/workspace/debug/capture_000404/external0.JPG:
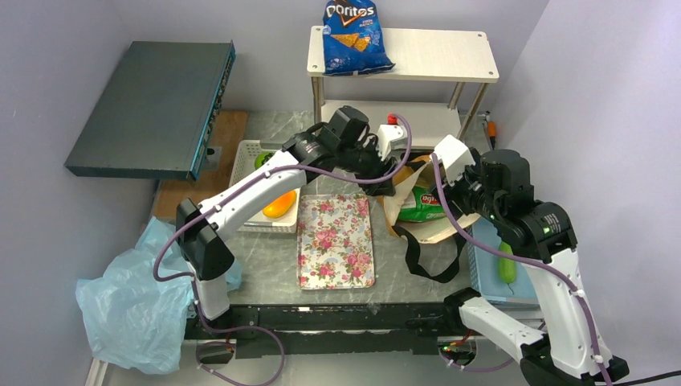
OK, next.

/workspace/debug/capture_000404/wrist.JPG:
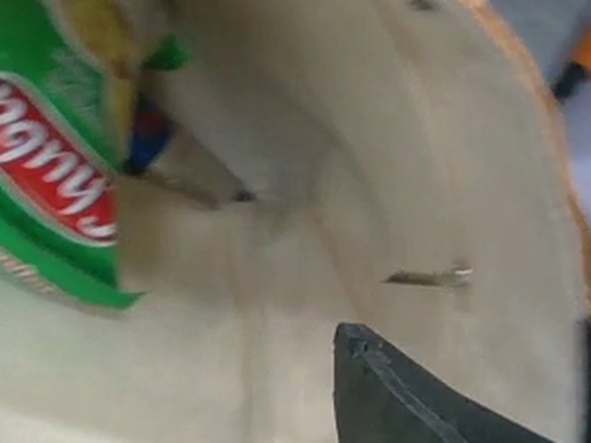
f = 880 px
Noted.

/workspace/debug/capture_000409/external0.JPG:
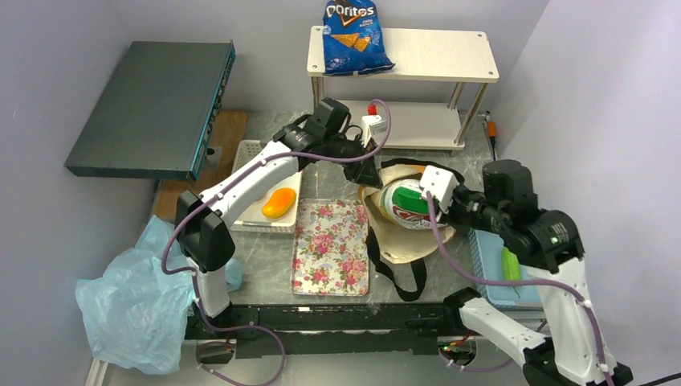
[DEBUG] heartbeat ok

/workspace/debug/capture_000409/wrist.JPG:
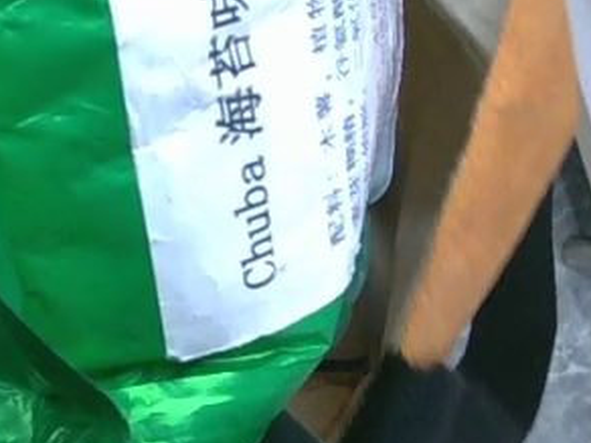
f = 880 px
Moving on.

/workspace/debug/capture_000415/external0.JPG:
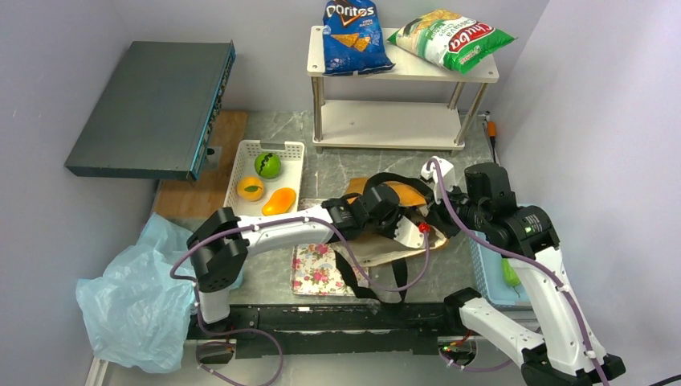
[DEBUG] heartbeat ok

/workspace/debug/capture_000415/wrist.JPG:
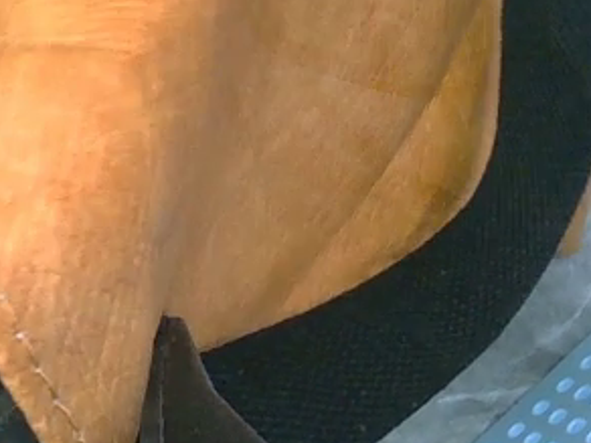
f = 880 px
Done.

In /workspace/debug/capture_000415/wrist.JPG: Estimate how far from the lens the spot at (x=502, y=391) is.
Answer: 43 centimeters
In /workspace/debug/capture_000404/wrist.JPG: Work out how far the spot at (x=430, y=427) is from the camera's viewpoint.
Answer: 9 centimeters
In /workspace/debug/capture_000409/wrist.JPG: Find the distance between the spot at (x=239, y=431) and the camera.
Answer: 9 centimeters
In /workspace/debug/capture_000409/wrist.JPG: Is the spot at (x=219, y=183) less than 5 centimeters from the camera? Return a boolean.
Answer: false
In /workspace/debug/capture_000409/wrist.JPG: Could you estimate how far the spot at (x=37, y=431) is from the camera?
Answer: 8 centimeters
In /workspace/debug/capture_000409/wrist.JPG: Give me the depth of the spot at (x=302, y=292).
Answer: 9 centimeters
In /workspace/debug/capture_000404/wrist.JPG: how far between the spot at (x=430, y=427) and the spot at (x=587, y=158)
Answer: 60 centimeters
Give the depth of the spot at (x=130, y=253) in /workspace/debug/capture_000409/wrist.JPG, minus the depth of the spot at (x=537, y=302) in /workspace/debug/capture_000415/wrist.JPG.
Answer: -35 centimeters
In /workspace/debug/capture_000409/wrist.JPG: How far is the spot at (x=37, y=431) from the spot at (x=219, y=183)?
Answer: 3 centimeters
